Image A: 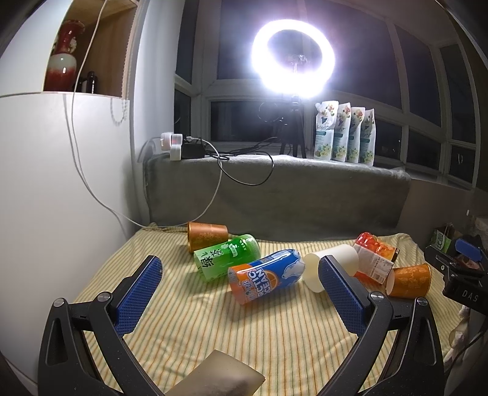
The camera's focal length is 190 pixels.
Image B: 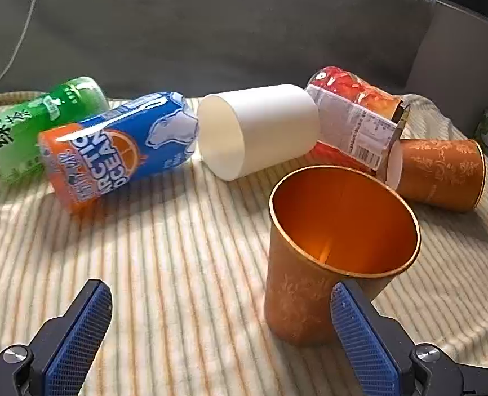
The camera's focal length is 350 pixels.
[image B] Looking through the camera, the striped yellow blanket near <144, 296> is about 19.9 cm away.
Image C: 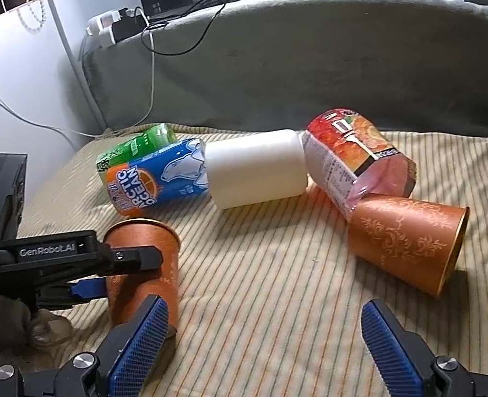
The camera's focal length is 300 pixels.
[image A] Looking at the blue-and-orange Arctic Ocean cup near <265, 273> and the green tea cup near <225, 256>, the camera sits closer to the blue-and-orange Arctic Ocean cup.
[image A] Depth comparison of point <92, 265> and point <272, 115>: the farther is point <272, 115>.
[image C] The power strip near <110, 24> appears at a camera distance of 49.3 cm.
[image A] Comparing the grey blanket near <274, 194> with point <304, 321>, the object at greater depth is the grey blanket near <274, 194>.
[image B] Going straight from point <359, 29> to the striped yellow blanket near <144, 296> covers 48.9 cm.
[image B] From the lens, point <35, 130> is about 24.7 cm away.
